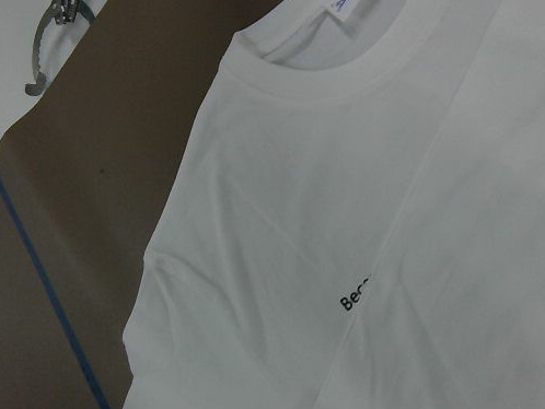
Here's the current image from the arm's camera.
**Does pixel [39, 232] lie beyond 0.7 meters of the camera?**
No.

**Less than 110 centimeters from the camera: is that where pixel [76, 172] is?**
Yes.

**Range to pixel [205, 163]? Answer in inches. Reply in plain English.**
The camera is separated from pixel [205, 163] by 15 inches.

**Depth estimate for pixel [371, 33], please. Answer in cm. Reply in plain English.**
The z-distance from the camera to pixel [371, 33] is 32 centimeters.

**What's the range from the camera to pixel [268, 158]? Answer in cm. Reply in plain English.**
Pixel [268, 158] lies at roughly 36 centimeters from the camera.

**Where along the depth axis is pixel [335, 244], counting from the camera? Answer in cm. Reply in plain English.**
The depth of pixel [335, 244] is 33 centimeters.

